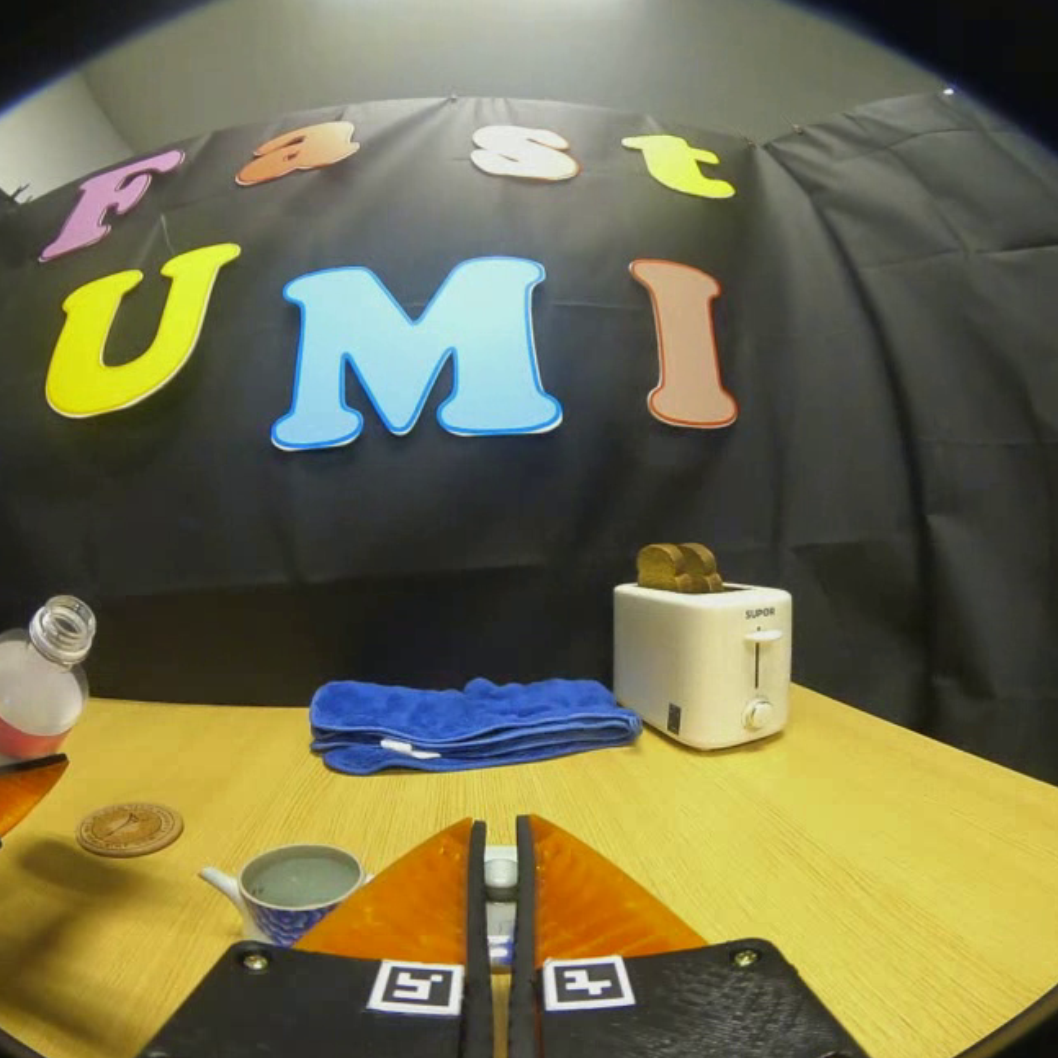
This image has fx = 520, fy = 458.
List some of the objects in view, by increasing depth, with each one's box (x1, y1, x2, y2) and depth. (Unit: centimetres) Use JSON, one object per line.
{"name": "blue and white teapot", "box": [199, 844, 373, 947], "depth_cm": 19.8}
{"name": "round wooden coaster", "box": [77, 803, 183, 857], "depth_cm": 29.5}
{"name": "white toaster", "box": [612, 584, 791, 749], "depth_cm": 44.7}
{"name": "blue towel", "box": [311, 679, 639, 775], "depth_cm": 49.9}
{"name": "blue letter M", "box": [271, 257, 561, 451], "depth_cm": 62.7}

